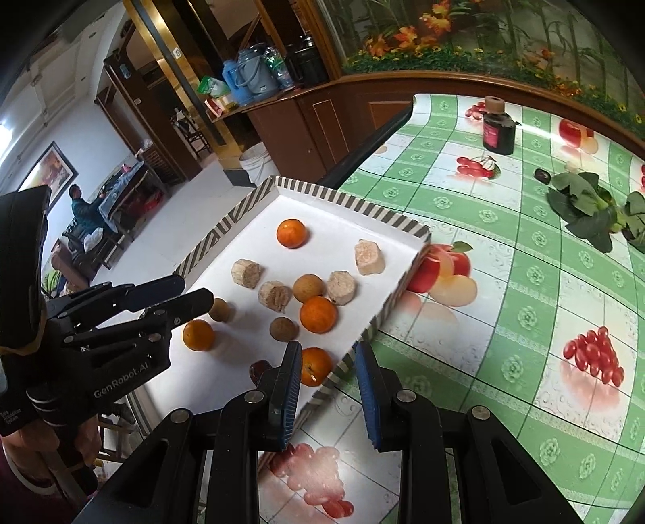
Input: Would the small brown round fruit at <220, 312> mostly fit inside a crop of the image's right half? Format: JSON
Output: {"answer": "no"}
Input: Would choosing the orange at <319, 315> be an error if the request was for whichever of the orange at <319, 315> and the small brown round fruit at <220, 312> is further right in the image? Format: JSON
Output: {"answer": "no"}
